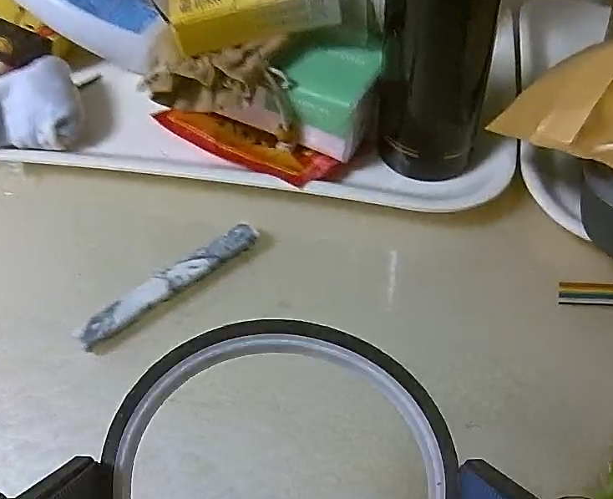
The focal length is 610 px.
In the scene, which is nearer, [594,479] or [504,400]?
[594,479]

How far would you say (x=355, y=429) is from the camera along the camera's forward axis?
0.287 metres

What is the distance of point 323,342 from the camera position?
14.1 cm

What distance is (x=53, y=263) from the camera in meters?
0.360

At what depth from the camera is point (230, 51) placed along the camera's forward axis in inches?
13.74

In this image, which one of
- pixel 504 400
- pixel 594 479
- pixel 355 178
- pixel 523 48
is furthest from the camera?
pixel 523 48

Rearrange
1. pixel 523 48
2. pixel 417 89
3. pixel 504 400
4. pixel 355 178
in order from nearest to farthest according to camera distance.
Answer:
pixel 504 400, pixel 417 89, pixel 355 178, pixel 523 48

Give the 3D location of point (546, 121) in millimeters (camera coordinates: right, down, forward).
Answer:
(124, -68, 304)

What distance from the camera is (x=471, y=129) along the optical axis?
1.182ft

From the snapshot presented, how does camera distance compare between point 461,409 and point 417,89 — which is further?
point 417,89

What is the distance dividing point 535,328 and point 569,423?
5.6 cm

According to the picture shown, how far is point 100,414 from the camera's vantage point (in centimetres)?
29.6

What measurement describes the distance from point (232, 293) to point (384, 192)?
10.6 centimetres

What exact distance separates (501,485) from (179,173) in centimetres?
30.1

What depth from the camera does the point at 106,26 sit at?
0.433 meters

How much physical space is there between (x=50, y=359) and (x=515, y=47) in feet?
1.326

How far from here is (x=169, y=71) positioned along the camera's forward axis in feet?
1.144

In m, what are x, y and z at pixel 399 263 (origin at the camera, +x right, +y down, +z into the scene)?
(0.052, 0.008, 0.348)

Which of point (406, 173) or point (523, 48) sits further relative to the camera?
point (523, 48)

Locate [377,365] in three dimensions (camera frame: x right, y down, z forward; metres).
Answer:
(0.016, 0.026, 0.139)

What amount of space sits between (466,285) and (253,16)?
7.59 inches

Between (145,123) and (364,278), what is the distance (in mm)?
200

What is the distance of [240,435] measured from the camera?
287 millimetres
